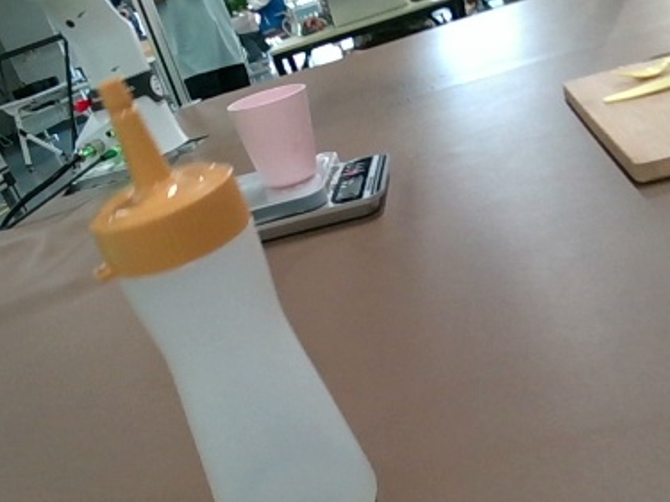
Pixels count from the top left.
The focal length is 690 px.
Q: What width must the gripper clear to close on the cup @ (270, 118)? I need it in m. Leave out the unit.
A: 0.066
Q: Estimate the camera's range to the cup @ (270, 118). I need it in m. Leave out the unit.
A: 0.631
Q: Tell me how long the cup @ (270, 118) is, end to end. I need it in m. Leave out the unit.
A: 0.100
